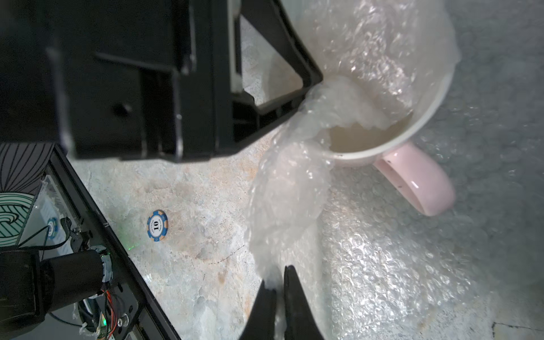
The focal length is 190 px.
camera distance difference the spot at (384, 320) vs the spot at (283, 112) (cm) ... 7.3
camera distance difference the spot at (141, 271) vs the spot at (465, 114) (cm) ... 11.9
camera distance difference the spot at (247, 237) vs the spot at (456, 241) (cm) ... 6.5
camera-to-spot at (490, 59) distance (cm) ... 15.1
